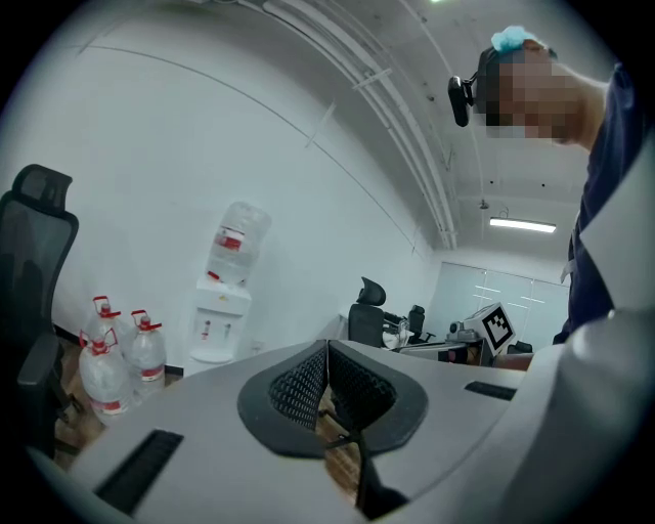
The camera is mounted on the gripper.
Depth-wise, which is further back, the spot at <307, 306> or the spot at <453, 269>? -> the spot at <453, 269>
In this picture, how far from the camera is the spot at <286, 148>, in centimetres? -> 105 centimetres
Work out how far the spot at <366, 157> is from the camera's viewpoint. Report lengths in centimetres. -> 165 centimetres
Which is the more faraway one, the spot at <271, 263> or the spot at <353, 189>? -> the spot at <353, 189>
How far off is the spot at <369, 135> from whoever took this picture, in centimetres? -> 163 centimetres
